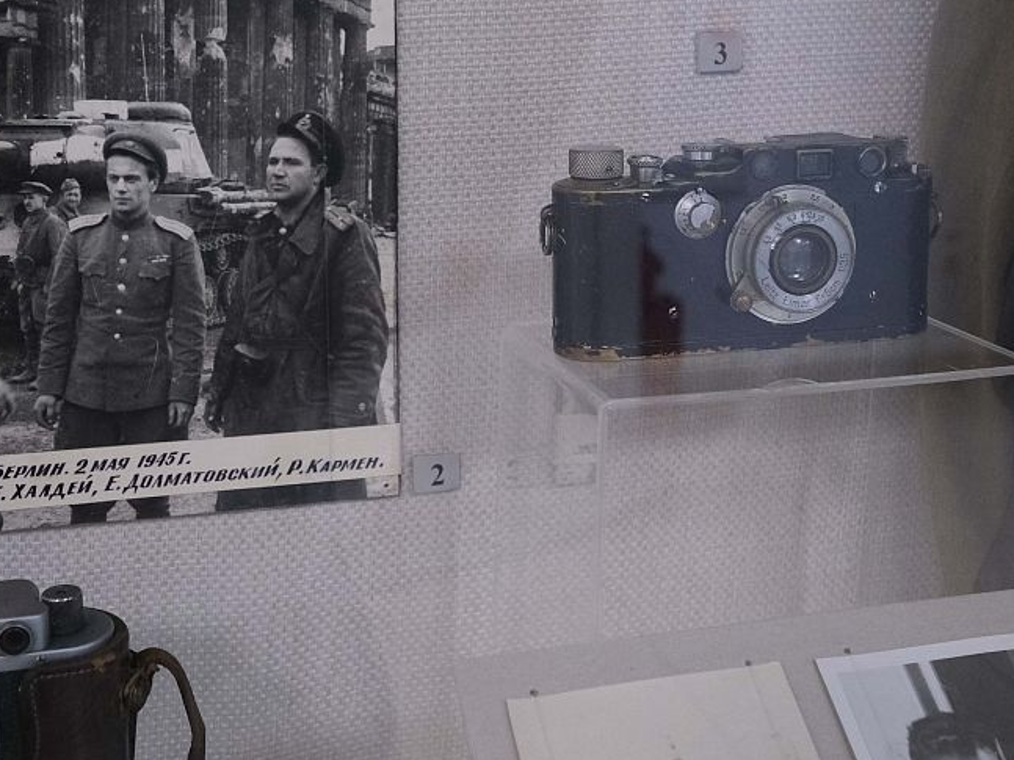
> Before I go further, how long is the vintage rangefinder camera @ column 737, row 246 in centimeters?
12.9 cm.
